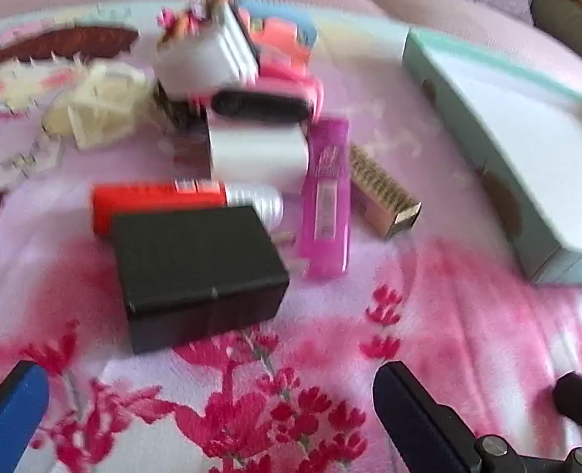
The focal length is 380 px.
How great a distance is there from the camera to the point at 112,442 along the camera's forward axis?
0.090 m

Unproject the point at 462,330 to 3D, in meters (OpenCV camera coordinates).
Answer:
(0.071, 0.036, 0.141)

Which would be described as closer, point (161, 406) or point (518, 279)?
point (161, 406)

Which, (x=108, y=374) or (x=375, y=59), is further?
(x=375, y=59)

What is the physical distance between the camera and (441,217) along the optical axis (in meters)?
0.185

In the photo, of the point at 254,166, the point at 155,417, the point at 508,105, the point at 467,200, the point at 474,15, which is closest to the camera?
the point at 155,417

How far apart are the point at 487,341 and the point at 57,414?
16.1 centimetres

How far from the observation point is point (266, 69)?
0.178m

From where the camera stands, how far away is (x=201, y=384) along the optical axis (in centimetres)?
11.0

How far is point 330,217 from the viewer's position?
0.153 meters

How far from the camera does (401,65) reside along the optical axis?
12.08 inches

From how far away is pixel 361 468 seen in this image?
10.0 centimetres

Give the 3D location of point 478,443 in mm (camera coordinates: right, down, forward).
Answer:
(45, 44, 70)

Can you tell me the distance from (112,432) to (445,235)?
6.43 inches

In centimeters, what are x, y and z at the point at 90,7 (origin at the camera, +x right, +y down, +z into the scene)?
(-20.8, -26.5, 33.1)

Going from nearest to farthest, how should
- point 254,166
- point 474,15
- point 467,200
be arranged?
1. point 254,166
2. point 467,200
3. point 474,15

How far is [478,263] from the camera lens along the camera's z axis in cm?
16.9

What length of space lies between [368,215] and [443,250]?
4.0 centimetres

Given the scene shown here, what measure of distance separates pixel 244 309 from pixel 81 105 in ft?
0.424

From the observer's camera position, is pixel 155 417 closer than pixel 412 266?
Yes

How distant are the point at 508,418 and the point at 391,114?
7.63 inches

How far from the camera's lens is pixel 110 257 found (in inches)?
5.32

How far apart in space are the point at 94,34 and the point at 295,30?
173mm
